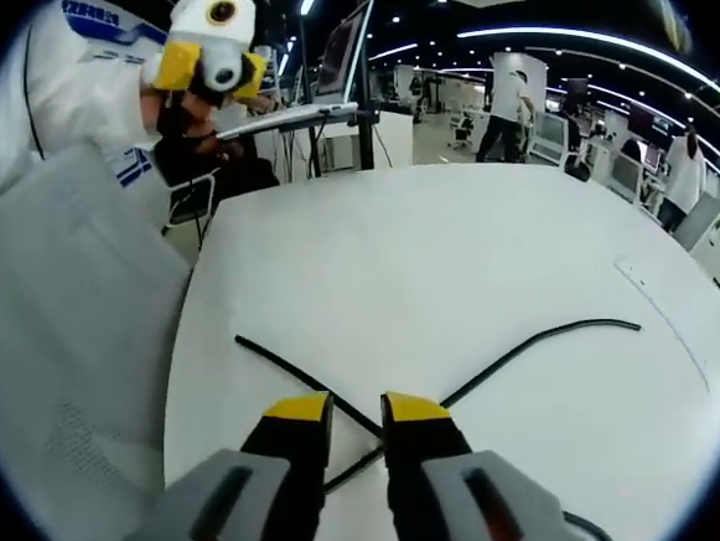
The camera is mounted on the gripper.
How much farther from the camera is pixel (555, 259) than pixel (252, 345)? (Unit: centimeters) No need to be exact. ~8cm.
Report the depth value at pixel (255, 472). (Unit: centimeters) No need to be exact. ~5cm.
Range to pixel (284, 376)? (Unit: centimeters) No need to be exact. ~18cm.
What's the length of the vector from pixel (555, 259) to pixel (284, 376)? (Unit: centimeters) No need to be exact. ~34cm.
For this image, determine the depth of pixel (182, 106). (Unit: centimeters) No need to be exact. ~16cm.
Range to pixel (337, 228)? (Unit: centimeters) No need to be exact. ~34cm.
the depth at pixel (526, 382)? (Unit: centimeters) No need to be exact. ~15cm.
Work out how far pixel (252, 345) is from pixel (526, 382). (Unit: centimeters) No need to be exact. ~22cm.
